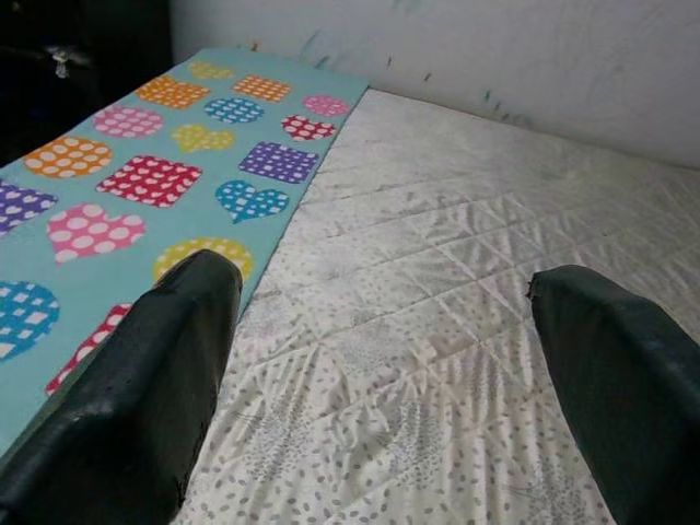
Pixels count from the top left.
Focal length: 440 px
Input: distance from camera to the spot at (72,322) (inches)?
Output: 20 in
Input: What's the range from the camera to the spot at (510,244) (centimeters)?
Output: 80 cm
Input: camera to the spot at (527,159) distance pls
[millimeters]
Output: 1118 mm
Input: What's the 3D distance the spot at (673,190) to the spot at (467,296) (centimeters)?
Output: 83 cm
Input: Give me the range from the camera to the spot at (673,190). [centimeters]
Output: 113 cm
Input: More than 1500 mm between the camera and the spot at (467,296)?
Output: no
